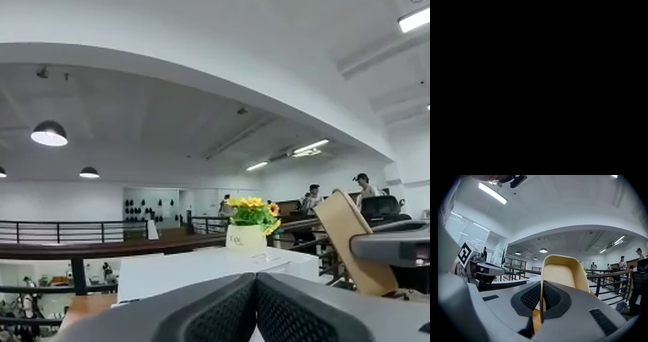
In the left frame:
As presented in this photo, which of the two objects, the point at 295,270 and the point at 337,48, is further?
the point at 337,48

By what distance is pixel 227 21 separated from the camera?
1.450 m

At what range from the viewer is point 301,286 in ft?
0.250

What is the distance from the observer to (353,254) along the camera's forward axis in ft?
0.515

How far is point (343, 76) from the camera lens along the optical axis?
2478 mm

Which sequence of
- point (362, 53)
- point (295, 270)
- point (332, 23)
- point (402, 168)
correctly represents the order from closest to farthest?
point (295, 270) < point (332, 23) < point (362, 53) < point (402, 168)

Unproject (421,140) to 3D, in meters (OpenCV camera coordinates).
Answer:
(4.910, -0.869, 2.749)

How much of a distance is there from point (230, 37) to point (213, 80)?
1.769 ft

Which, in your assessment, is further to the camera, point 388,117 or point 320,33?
point 388,117

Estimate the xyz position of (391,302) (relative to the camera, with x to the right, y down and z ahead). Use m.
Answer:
(0.068, 0.054, 0.042)

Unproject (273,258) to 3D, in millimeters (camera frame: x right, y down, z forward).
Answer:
(136, 214, 402)

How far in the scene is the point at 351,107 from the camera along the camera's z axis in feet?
7.921

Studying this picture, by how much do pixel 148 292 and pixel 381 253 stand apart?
32.0cm

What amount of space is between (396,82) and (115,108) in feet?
17.837

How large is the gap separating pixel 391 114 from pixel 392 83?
1.200 metres

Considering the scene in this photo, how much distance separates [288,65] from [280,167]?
165.90 inches

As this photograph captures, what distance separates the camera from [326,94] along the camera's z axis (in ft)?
6.731

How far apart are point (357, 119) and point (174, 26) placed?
9.534 ft

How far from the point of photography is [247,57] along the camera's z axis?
146.5 cm

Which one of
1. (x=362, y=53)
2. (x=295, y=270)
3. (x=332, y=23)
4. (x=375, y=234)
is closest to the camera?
(x=375, y=234)

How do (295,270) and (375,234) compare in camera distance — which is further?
(295,270)

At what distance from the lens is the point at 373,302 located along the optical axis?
0.153 ft

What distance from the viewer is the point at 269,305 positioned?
81 mm
